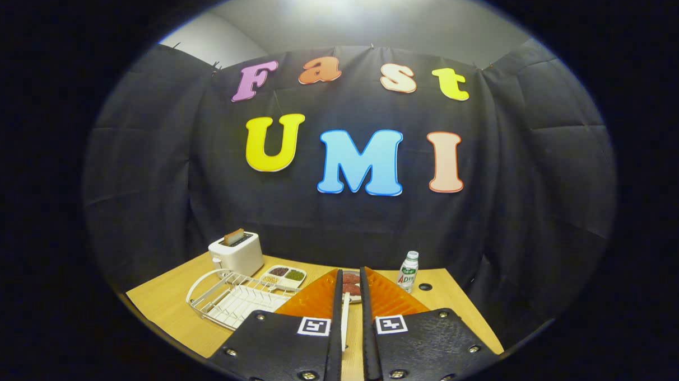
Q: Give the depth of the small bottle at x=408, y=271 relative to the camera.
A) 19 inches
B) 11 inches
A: A)
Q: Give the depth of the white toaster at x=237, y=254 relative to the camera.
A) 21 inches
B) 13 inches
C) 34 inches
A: A)
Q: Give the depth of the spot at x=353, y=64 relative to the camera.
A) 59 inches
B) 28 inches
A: B)
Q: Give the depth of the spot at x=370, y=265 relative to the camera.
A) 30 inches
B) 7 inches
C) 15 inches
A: A)
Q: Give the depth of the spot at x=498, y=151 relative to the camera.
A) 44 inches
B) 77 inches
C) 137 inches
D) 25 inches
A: D)
